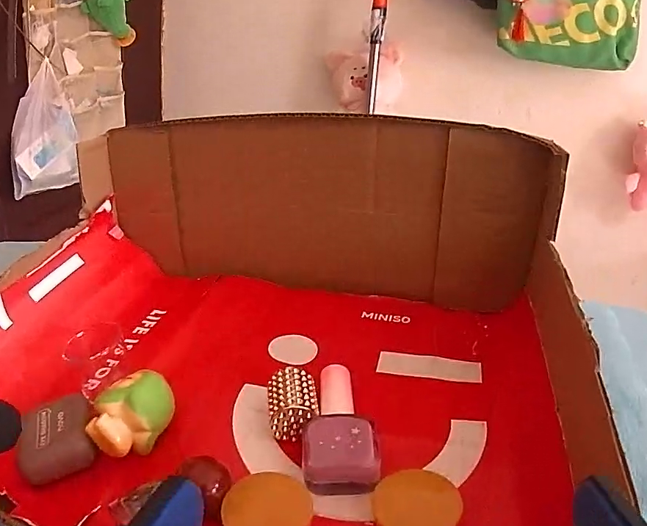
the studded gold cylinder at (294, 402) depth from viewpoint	20.9 cm
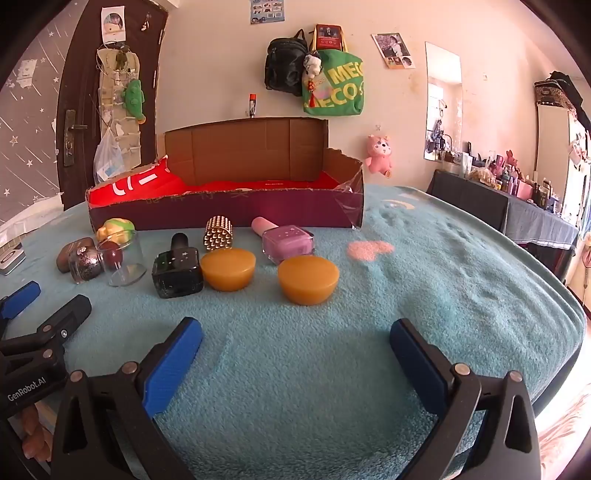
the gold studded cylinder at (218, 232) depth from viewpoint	17.9 cm
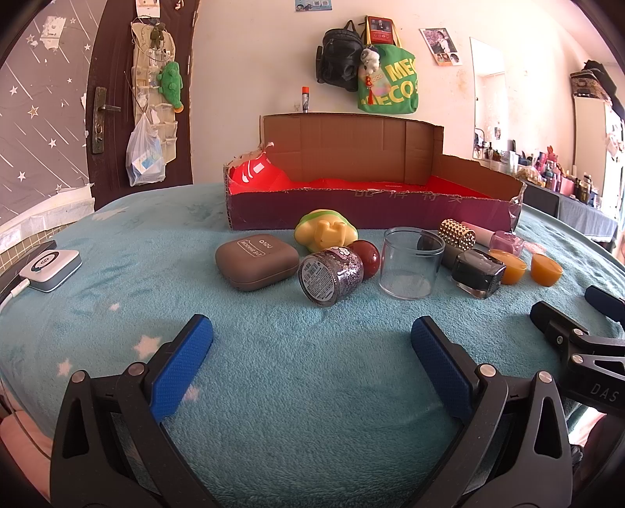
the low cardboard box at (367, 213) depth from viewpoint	22.5 cm
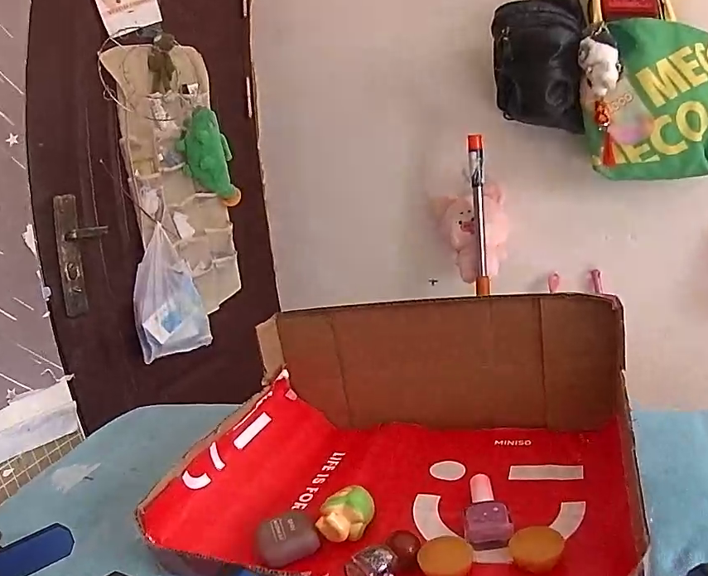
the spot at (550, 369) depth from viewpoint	44.4 cm
